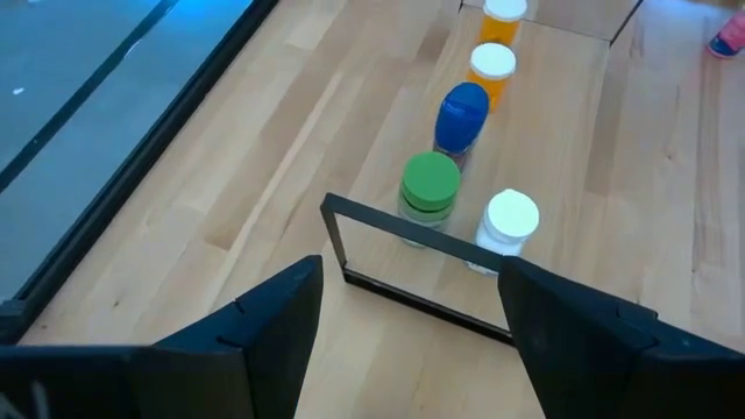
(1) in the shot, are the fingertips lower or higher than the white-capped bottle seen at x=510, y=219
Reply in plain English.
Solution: In the shot, the fingertips appear lower than the white-capped bottle seen at x=510, y=219.
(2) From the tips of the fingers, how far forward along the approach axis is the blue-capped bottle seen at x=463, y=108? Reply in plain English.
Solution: 23.2 centimeters or so.
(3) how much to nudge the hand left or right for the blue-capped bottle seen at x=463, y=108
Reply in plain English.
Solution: Approximately 6.3 centimeters right.
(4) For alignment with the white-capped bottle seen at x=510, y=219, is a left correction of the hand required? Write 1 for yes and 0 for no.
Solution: 0
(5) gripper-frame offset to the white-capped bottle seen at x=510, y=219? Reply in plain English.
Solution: Go 9.1 centimeters right, 4.6 centimeters down and 17.0 centimeters forward.
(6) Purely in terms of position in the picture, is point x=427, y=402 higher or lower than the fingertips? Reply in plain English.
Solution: Point x=427, y=402 is lower in the picture.
